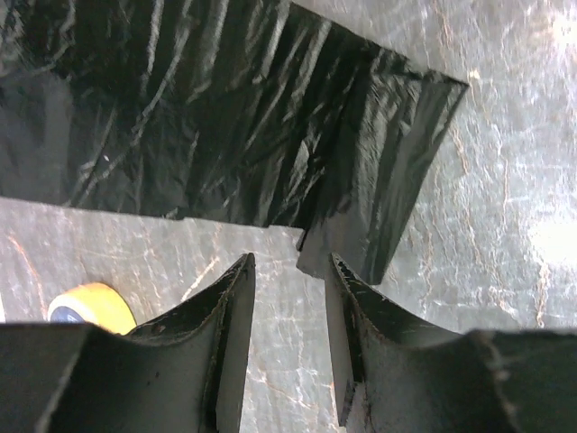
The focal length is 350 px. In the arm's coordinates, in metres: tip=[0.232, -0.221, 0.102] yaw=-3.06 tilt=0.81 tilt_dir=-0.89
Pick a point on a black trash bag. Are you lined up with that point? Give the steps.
Black trash bag: pixel (309, 152)
Going straight down, the gripper lands at: (339, 234)
Gap right in the picture ≈ -0.022 m
Gap up in the picture ≈ 0.044 m
Picture right, in the arm's axes = (cos(yaw), sin(yaw)) = (cos(-3.06), sin(-3.06)) = (-0.997, -0.082)
Picture up, in the arm's axes = (-sin(yaw), cos(yaw)) = (0.082, -0.997)
Move = gap right × picture right + gap up × picture up = -0.022 × (-0.997, -0.082) + 0.044 × (0.082, -0.997) = (0.026, -0.042) m
Target = tip + move = (0.232, -0.221) + (0.026, -0.042) = (0.258, -0.263) m
Length of the move = √(0.026² + (-0.042)²) = 0.049 m
Lined up (within 0.02 m)? 0.049 ≥ 0.02, so no
